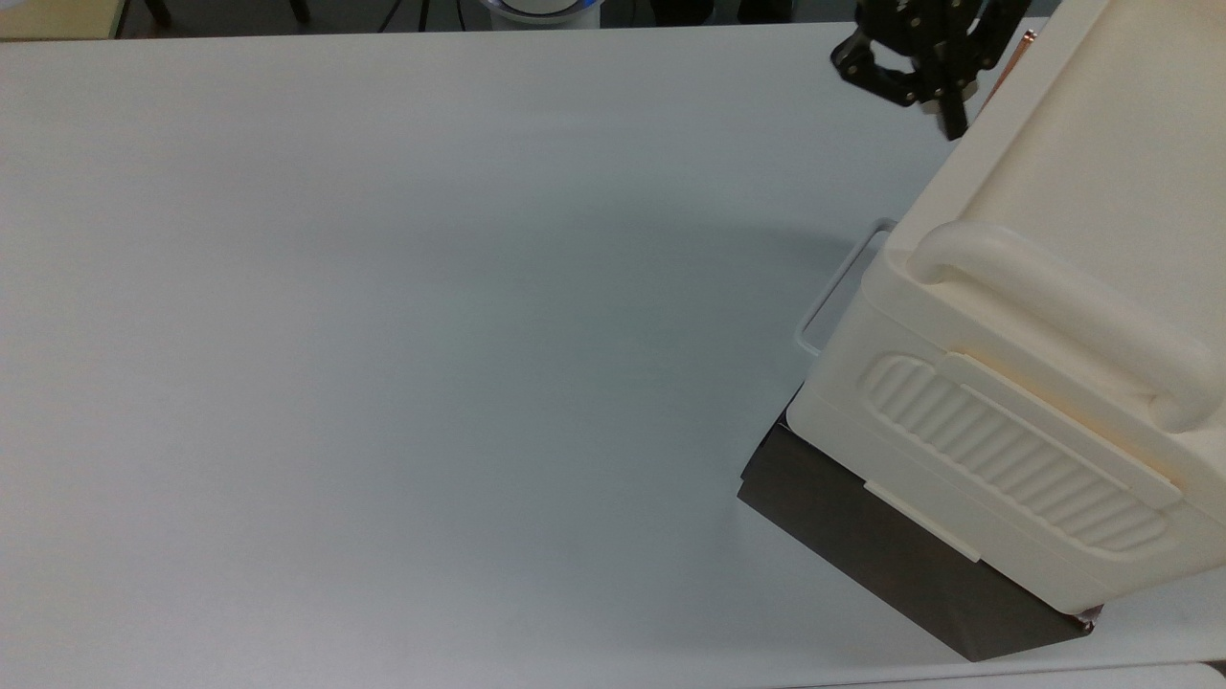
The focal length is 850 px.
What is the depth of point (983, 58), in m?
0.552
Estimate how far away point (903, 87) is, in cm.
56.1
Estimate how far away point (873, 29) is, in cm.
53.4
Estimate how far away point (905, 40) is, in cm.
54.0
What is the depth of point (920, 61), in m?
0.545
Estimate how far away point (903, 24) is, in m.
0.527
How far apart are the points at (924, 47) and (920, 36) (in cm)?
0.9
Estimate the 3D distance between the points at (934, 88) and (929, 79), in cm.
0.8
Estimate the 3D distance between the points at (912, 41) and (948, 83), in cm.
5.2
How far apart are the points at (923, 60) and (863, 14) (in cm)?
5.1
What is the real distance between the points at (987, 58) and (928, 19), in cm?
5.3
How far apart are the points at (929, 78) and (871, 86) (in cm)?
3.9
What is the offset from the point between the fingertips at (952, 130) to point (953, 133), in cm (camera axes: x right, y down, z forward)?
-0.4, 0.5, -1.1
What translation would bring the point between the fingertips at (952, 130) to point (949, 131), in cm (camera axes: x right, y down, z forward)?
-0.7, 0.4, -1.3
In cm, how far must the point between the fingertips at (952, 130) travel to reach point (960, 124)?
1.5
